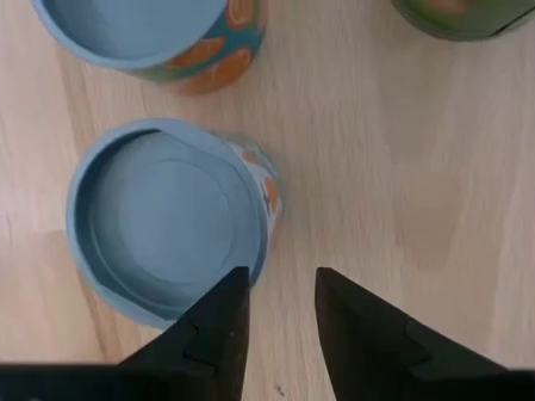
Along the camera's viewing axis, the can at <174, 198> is 5 inches out.
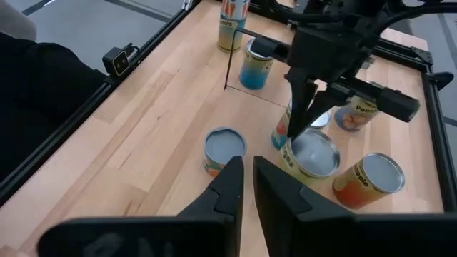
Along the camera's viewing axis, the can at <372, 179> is 14 inches out.
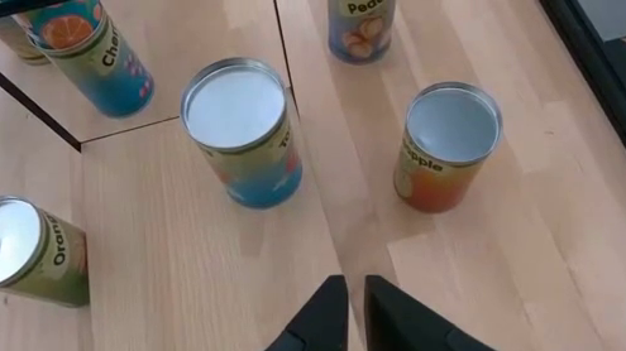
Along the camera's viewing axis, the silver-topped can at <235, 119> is 10 inches out.
